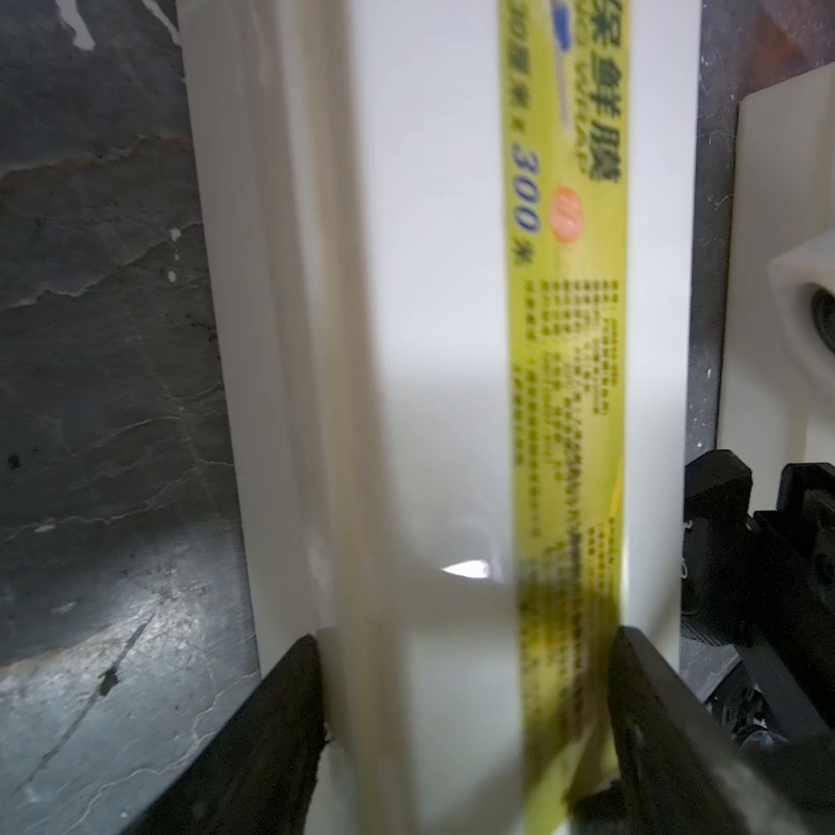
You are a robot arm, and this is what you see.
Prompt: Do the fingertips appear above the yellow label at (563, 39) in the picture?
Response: No.

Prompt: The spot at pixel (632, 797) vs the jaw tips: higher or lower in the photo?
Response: In the photo, the spot at pixel (632, 797) appears lower than the jaw tips.

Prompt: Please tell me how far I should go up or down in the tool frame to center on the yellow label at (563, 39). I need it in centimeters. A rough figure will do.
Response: The gripper should go 10 centimeters up.

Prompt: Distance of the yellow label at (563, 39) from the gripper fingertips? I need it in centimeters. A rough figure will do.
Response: 10 centimeters away.

